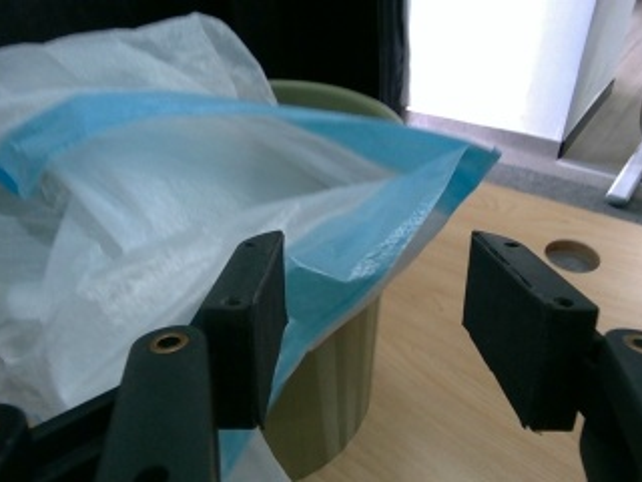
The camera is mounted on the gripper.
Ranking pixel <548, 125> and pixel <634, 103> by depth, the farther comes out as pixel <634, 103>.
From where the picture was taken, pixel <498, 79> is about 5.5 ft away.
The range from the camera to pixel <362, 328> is 0.8 ft.
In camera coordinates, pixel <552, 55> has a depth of 5.0 ft.
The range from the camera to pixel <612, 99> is 6.6 ft.
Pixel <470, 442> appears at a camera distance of 0.9 ft.
